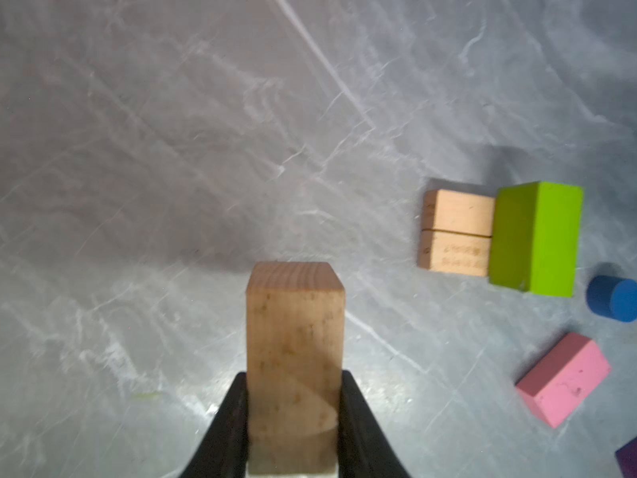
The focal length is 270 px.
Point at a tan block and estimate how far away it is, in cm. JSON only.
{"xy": [455, 253], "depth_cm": 17.8}
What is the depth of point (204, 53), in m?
0.171
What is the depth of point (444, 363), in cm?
19.4
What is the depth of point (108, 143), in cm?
16.5
